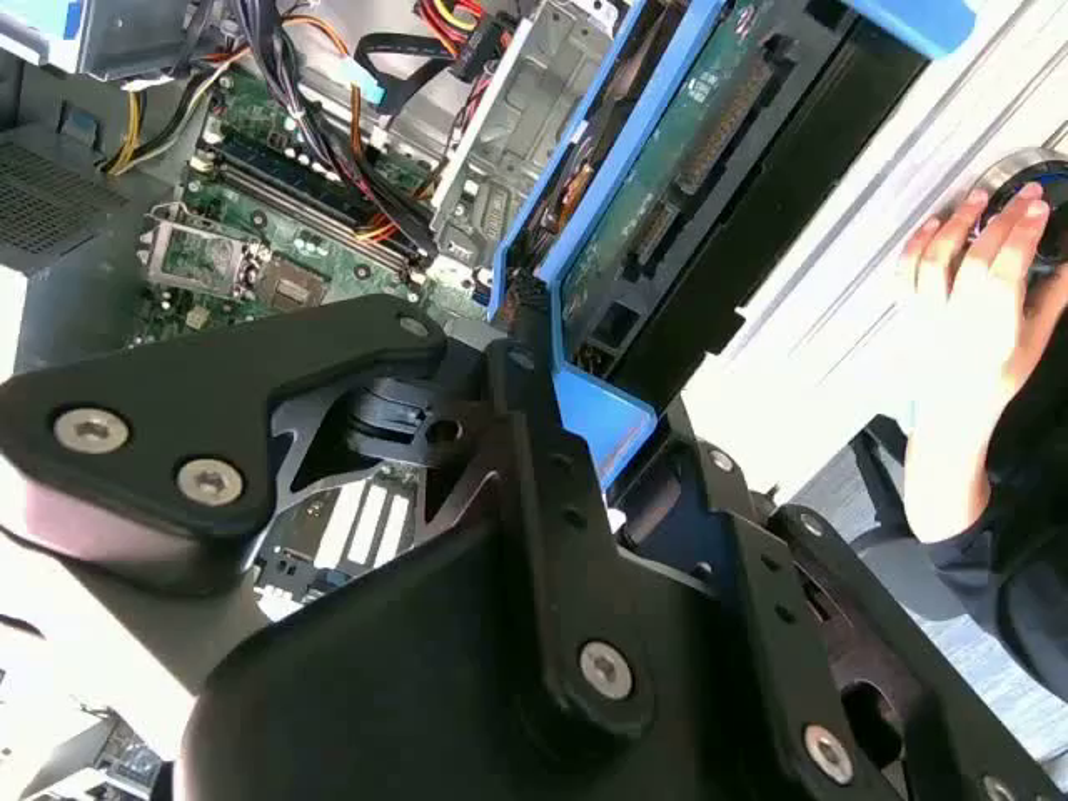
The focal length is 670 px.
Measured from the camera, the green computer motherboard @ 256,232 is 44.6 centimetres away.
